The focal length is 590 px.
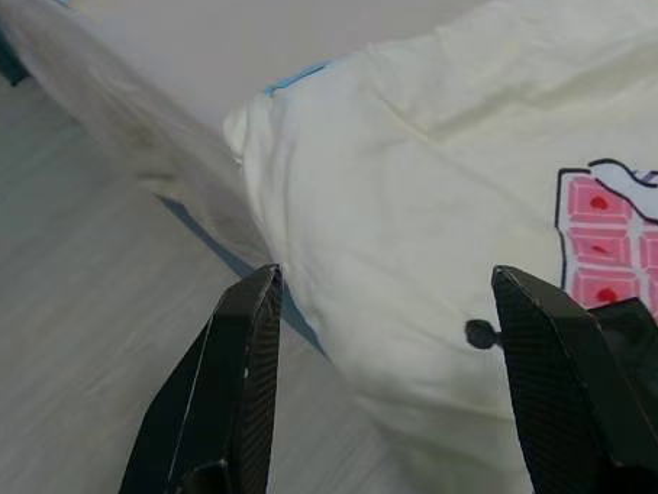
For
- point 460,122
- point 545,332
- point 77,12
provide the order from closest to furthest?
1. point 545,332
2. point 460,122
3. point 77,12

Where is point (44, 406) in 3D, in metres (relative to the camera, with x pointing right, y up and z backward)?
(-0.406, -0.226, -0.863)

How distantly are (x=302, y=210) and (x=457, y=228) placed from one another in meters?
0.09

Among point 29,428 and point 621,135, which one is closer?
point 621,135

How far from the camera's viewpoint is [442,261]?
12.91 inches

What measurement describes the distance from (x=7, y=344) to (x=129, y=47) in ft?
1.93

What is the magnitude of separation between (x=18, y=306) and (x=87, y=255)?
0.13 m

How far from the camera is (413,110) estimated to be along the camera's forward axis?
1.159ft

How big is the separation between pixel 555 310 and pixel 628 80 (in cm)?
33.1

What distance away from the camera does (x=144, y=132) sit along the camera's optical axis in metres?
0.60

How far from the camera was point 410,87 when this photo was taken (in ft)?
1.17

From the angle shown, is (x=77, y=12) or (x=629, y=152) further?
(x=77, y=12)

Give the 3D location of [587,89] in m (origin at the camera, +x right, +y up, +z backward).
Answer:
(0.160, 0.098, -0.360)

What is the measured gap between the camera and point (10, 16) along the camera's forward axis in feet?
2.42

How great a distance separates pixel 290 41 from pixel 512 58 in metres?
0.19

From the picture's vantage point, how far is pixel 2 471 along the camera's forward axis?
0.84m

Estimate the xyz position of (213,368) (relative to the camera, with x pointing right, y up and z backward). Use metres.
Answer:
(-0.016, -0.016, -0.081)

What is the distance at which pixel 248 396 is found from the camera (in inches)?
3.20

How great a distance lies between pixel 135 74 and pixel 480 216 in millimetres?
349

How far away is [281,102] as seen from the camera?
1.168 feet

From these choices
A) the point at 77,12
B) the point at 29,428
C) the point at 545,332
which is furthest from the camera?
the point at 29,428

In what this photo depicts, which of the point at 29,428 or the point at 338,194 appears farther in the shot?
the point at 29,428

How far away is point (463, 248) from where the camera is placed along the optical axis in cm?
32.9
